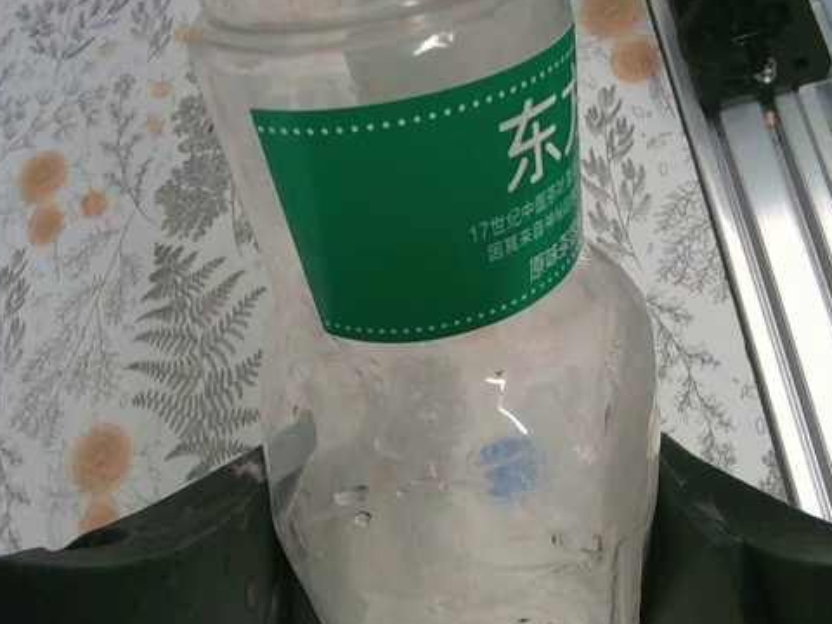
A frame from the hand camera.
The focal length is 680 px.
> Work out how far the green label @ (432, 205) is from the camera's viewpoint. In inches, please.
2.5 inches
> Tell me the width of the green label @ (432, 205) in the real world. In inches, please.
1.2 inches
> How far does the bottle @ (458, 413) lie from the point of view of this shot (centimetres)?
7.7 centimetres
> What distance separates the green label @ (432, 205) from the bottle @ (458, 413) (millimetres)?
25 millimetres
